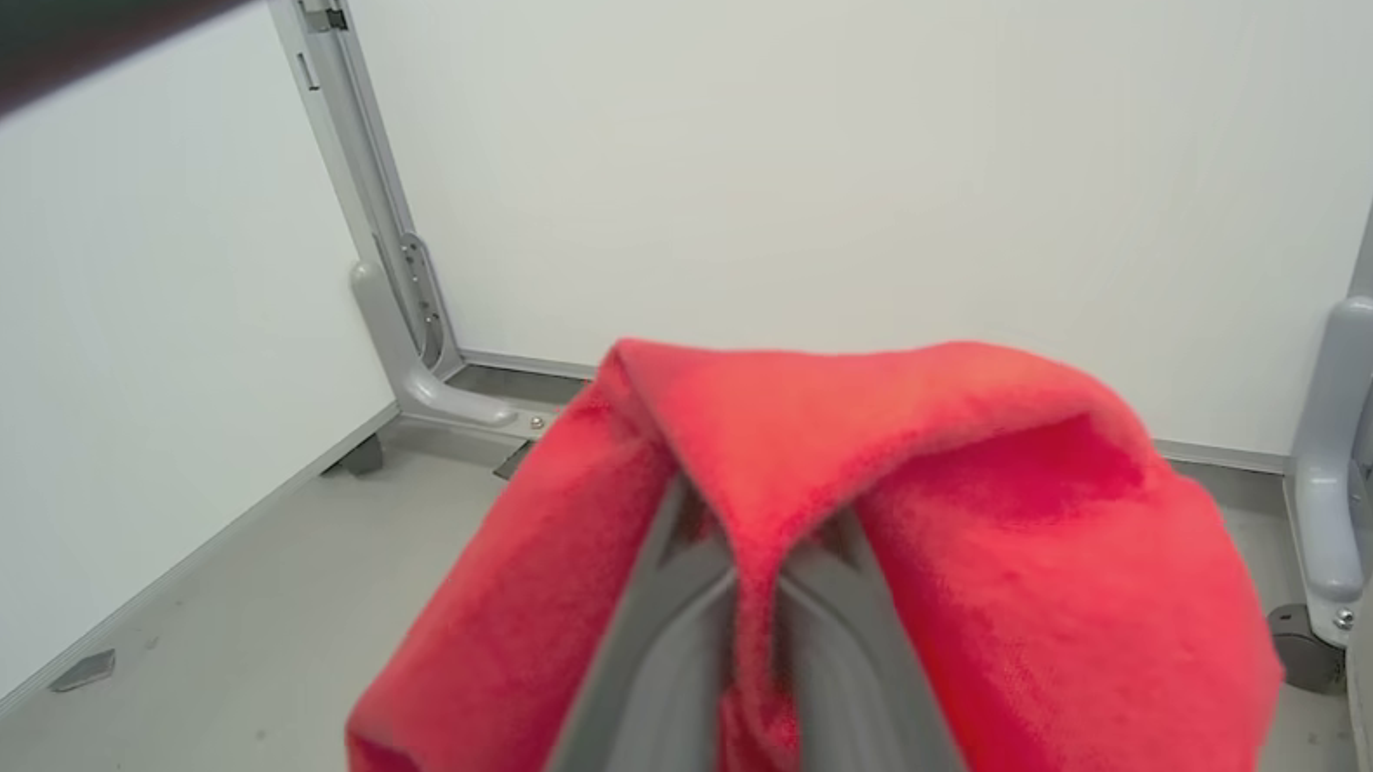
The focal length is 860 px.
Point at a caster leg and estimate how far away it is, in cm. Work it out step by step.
Position in the image: (1309, 654)
Opposite edges: (1295, 605), (1324, 693)
Size in the image = sqrt((1324 - 1295)**2 + (693 - 605)**2) = 93 px
Actual size ~ 6.6 cm
Depth = focal length * actual size / size in the image = 860 * 6.6 / 93 = 61.0 cm
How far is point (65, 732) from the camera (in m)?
0.748
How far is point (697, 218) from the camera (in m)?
0.868
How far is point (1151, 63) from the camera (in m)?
0.640
